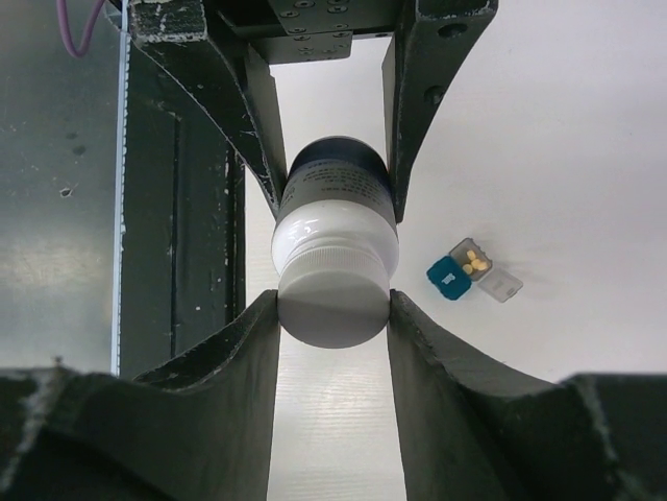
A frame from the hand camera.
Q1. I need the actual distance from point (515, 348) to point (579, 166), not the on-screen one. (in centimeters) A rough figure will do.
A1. ~20 centimeters

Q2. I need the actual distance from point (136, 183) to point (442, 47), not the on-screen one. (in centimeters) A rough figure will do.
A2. ~42 centimeters

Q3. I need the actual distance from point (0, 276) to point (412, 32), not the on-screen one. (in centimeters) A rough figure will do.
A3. ~53 centimeters

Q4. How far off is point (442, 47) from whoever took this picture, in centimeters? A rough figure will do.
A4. ~12 centimeters

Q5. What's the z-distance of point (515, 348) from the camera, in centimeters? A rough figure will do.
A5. ~41 centimeters

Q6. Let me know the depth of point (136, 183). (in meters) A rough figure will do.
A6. ~0.45 meters

